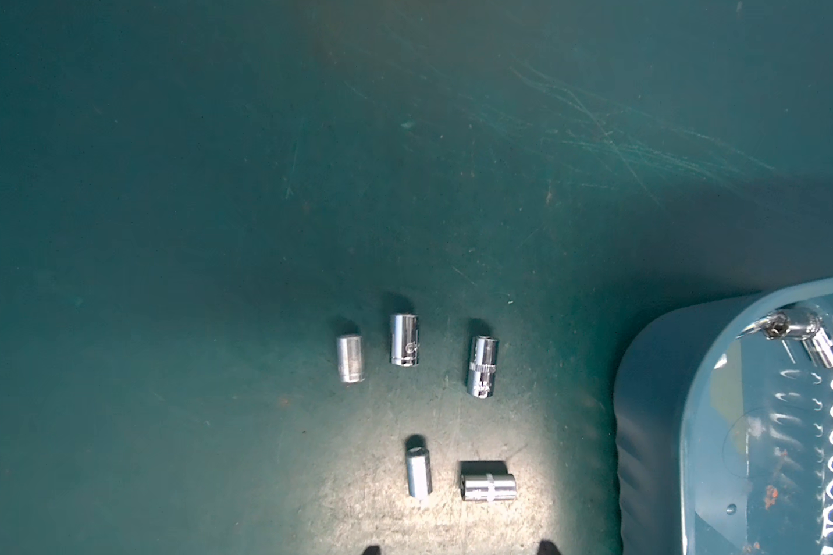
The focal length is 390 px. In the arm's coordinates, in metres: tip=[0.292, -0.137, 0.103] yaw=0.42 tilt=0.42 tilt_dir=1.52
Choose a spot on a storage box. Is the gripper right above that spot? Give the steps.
Storage box: pixel (651, 433)
Where the gripper would land: (424, 408)
Error right in the image ~ 0.083 m
Error up in the image ~ 0.000 m
Image right, in the arm's axes = (cos(yaw), sin(yaw)) = (cos(0.42), sin(0.42)) = (0.913, 0.408)
Image up, in the arm's axes = (-sin(yaw), cos(yaw)) = (-0.408, 0.913)
Move = error right * image right + error up * image up = 0.083 * (0.913, 0.408) + 0.000 * (-0.408, 0.913) = (0.076, 0.034) m
Goal = tip + move = (0.292, -0.137) + (0.076, 0.034) = (0.368, -0.103) m
Length of the move = sqrt(0.076**2 + 0.034**2) = 0.083 m
Lined up (within 0.02 m)? 0.083 >= 0.02, so no
